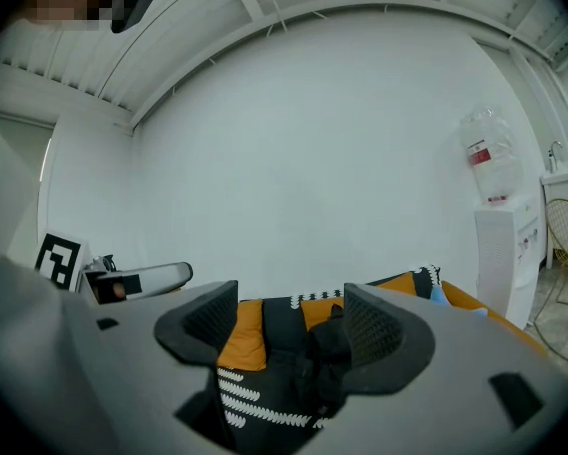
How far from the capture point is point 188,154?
986mm

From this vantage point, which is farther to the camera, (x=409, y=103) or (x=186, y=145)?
(x=186, y=145)

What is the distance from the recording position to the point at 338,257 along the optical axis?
730mm

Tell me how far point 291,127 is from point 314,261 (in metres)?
0.755

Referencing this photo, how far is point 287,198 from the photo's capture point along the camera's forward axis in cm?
78.7

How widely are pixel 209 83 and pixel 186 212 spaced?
1.162m

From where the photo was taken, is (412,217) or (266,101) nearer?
(412,217)

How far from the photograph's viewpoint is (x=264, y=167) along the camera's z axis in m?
0.813

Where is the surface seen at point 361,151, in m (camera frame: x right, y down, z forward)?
(0.393, -0.380, 0.650)

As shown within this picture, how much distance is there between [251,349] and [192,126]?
1577mm

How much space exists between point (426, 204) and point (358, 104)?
2.136 ft

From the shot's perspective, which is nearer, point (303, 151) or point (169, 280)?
point (169, 280)

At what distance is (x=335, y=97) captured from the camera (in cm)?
65.3

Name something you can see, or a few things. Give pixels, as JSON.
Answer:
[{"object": "water dispenser", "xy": [494, 211]}, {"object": "backpack", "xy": [322, 361]}]

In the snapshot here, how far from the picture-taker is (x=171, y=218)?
3.477ft

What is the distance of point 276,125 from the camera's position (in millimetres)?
774

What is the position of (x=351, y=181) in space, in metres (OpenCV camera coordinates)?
(0.334, -0.224, 0.682)

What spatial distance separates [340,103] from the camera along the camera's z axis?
65.0 centimetres
